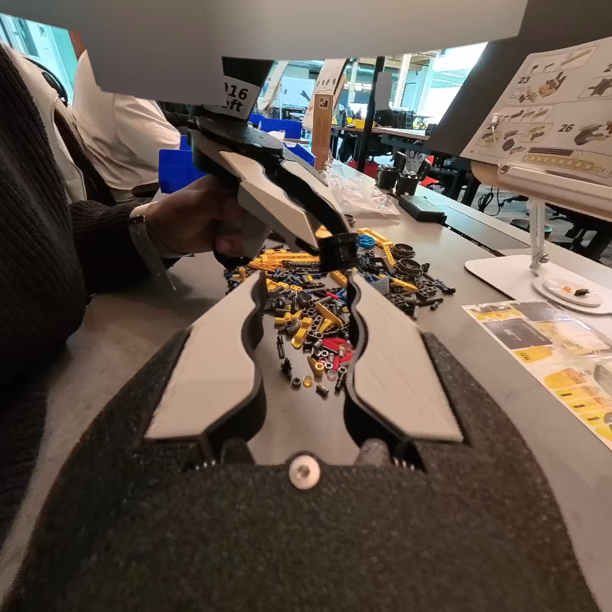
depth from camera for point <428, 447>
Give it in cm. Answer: 6.1
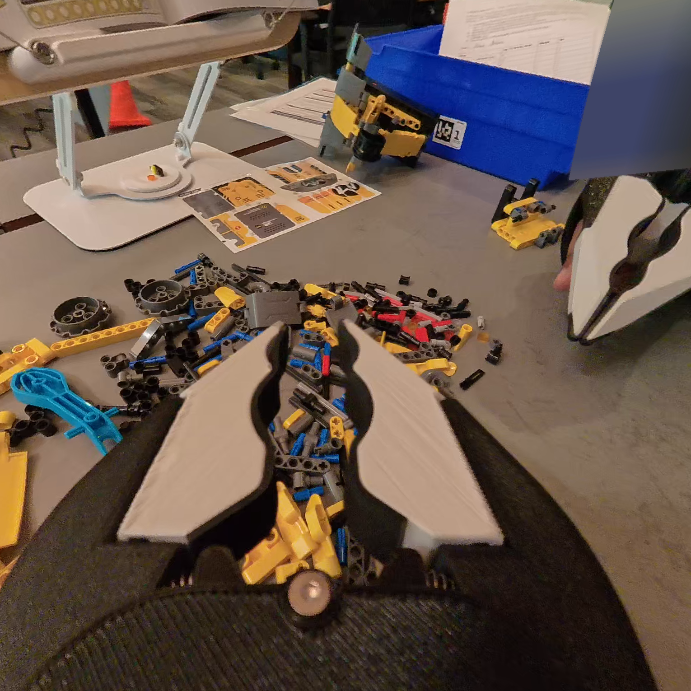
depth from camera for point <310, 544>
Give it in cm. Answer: 16.2
